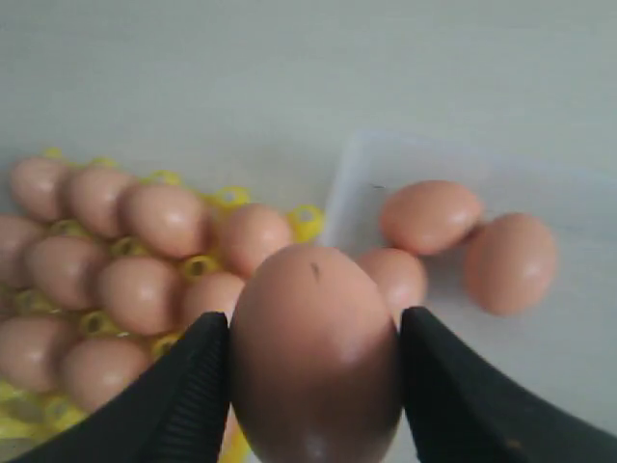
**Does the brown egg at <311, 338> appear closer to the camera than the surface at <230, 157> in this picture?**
Yes.

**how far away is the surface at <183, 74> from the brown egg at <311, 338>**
~34.1 centimetres.

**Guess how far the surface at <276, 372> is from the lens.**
~9.8 centimetres.

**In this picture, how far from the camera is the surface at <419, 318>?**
~10.8 centimetres.

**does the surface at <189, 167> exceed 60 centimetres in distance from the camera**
No.

